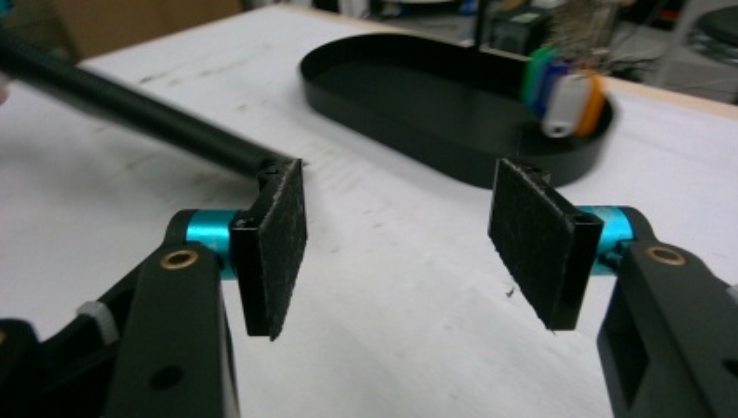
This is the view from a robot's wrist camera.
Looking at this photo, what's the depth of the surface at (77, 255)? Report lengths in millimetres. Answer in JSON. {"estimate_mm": 240}
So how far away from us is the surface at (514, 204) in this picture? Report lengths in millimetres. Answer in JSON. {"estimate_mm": 97}
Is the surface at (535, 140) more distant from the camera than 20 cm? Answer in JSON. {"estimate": true}
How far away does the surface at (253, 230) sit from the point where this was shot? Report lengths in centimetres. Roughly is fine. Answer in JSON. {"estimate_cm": 8}
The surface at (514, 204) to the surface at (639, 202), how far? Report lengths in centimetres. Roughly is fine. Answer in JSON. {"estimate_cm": 20}
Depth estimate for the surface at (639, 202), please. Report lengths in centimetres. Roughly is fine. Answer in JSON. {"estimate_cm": 24}
